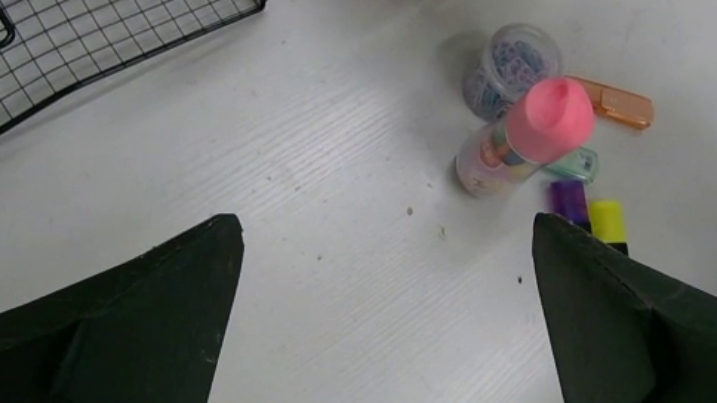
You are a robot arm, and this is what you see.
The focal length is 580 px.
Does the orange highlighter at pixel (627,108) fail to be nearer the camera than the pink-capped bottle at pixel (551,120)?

Yes.

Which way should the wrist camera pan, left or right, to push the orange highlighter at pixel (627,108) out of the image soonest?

Left.

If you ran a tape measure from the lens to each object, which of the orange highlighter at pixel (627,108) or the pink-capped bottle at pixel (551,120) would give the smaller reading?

The pink-capped bottle.

